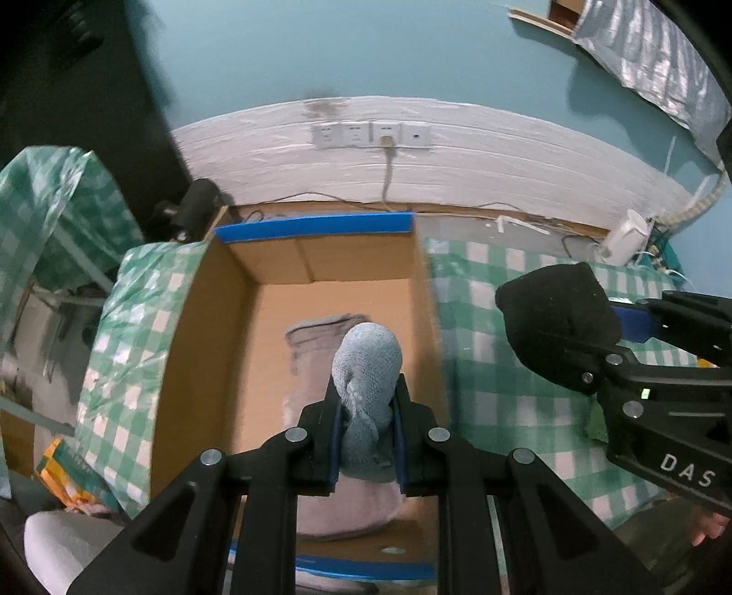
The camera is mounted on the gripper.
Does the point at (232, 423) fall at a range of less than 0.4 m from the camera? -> Yep
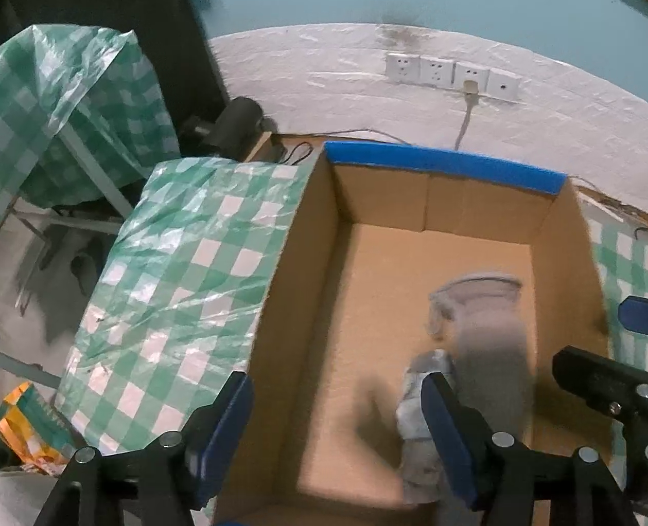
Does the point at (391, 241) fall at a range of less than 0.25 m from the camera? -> Nope
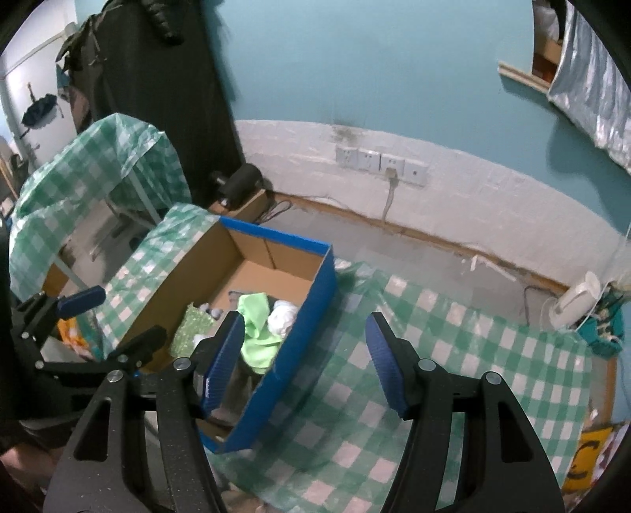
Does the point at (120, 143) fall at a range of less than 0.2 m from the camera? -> Nope
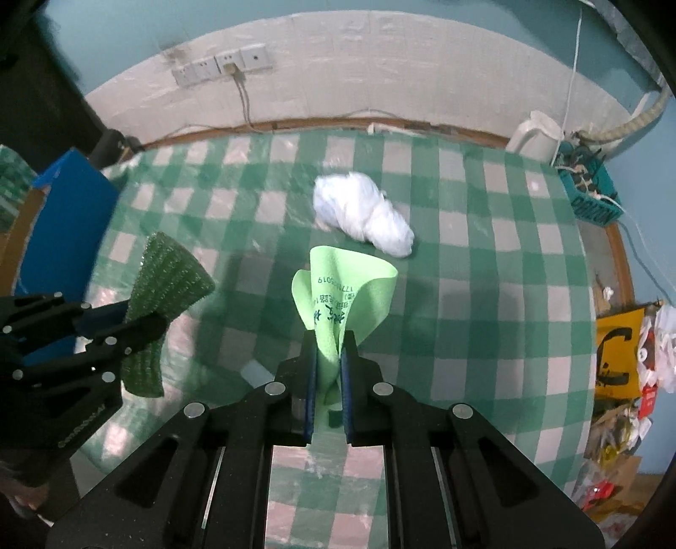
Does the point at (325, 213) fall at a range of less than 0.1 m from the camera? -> Nope
